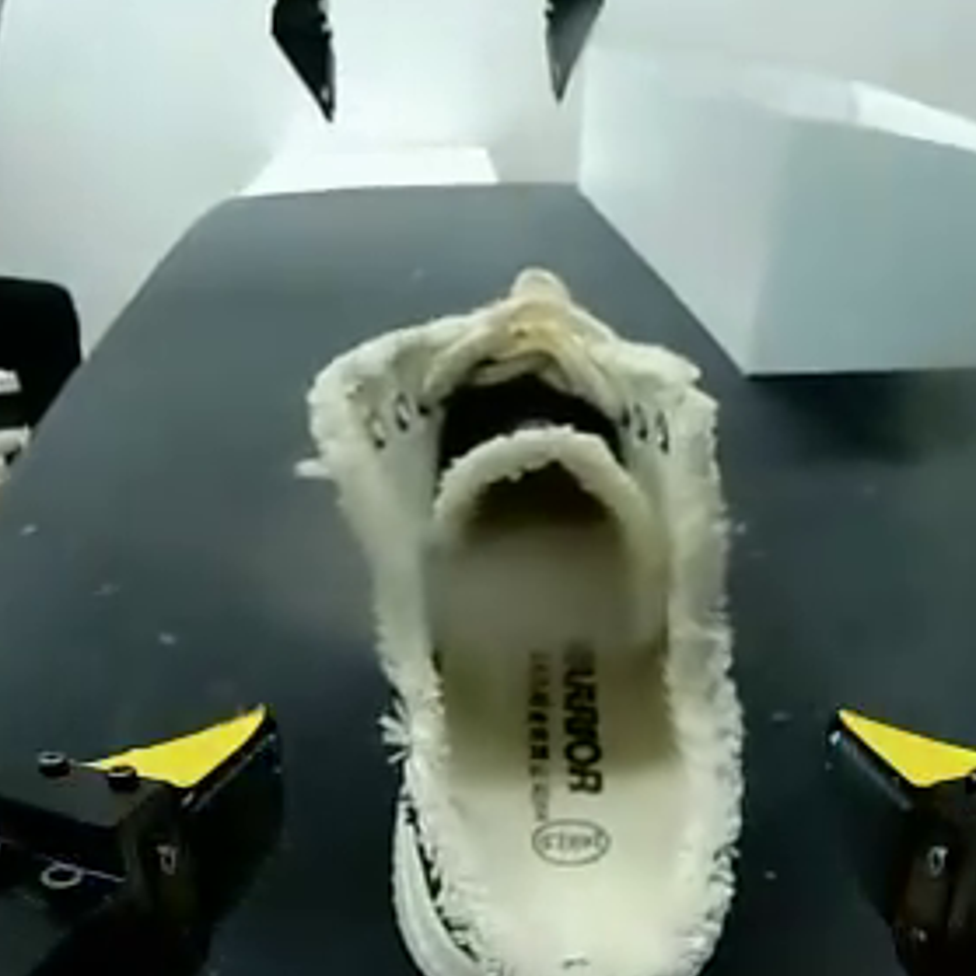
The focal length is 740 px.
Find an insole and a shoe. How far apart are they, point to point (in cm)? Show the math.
Insole: at (561, 725), depth ≈ 17.2 cm
Shoe: at (522, 460), depth ≈ 16.0 cm
Offset in the image plane ≈ 6.5 cm
Depth offset = 17.2 − 16.0 = 1.2 cm
Total distance = √(offset in the image plane² + depth offset²) = √(6.5² + 1.2²) = 6.6 cm
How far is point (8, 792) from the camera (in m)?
0.058
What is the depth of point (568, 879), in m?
0.135
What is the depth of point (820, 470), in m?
0.318
